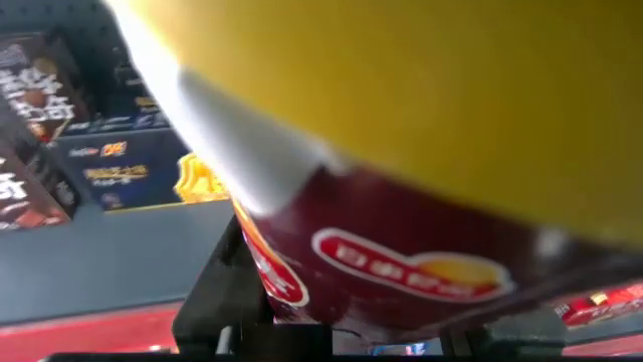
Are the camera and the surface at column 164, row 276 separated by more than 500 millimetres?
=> No
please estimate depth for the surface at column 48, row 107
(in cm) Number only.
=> 35.5
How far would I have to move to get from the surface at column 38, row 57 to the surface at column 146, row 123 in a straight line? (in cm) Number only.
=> 15.2
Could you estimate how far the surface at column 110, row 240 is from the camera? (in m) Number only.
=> 0.316
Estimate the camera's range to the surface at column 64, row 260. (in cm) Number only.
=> 30.0
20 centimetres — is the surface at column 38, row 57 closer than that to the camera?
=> No
